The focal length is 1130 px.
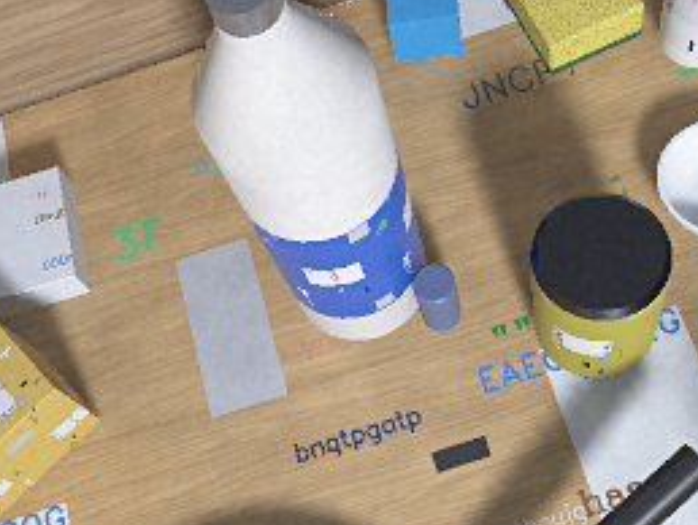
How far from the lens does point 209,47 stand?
1.606ft

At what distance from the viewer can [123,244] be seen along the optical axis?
77.2 centimetres

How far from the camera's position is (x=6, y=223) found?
0.76 metres

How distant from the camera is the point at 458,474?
673 mm

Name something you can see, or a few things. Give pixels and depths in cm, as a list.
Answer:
- box (25,244): 75.1 cm
- can (599,282): 58.9 cm

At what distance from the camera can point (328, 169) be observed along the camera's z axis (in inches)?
20.23

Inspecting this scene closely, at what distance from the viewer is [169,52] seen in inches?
32.71

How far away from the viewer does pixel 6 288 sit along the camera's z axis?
0.74 meters
